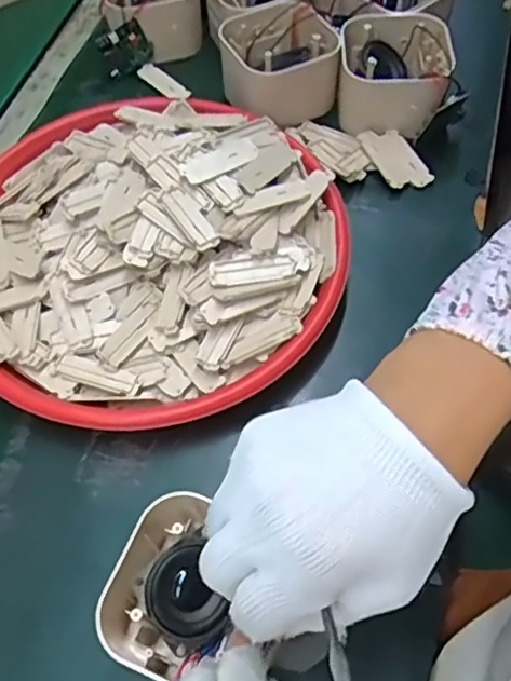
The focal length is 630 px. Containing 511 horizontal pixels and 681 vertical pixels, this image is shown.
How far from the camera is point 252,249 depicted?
1.424 ft

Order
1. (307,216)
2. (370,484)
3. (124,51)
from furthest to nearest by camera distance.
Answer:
(124,51) > (307,216) > (370,484)

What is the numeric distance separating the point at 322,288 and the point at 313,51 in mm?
229

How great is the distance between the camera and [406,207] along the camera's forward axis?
512 millimetres

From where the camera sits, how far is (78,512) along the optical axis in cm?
39.0

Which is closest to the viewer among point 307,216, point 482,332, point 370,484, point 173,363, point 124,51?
point 370,484

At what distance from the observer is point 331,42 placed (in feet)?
1.775

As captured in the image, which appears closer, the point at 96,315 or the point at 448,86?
the point at 96,315

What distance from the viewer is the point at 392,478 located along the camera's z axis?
0.771ft

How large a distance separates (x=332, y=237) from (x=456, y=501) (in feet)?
0.835

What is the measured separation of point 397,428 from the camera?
24.3 centimetres

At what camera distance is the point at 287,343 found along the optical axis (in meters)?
0.414

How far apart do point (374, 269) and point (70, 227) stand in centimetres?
22.9

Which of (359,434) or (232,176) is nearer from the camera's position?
(359,434)

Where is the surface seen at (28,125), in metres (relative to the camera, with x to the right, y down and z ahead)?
(-0.200, -0.189, 0.555)

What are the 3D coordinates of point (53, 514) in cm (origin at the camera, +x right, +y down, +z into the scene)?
(-12.7, 10.9, 39.0)

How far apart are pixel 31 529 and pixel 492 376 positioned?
0.286 meters

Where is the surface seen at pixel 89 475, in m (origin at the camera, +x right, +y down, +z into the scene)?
(-0.107, 0.087, 0.401)

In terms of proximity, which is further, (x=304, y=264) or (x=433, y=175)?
(x=433, y=175)

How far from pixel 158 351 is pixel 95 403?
55 mm

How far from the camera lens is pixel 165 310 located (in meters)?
0.429

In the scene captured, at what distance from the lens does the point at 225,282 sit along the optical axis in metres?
0.432

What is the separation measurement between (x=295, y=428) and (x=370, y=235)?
28.3 cm
